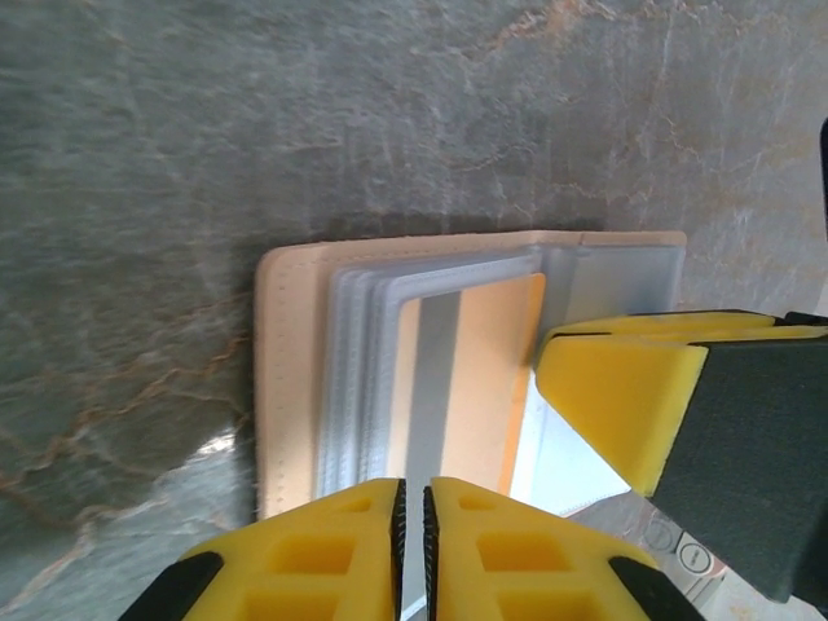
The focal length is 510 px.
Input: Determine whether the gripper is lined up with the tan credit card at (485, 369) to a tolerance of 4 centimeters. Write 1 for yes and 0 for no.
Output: 1
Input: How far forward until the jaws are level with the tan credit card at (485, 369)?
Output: 39 millimeters.
